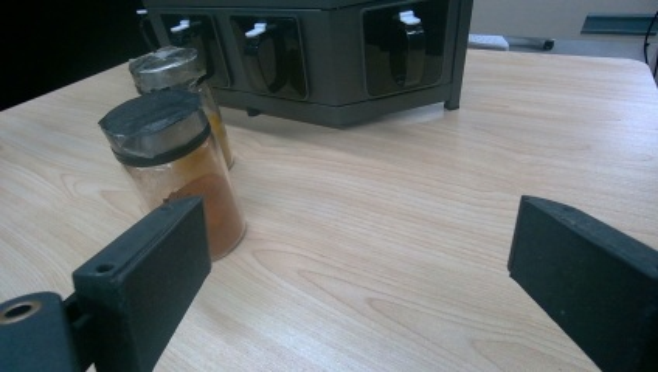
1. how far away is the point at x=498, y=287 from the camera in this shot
0.219 metres
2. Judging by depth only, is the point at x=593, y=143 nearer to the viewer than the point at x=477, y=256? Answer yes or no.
No
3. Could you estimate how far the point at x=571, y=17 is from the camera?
1.366 metres
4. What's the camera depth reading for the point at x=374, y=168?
0.335 metres
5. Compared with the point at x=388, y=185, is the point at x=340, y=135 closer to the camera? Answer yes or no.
No
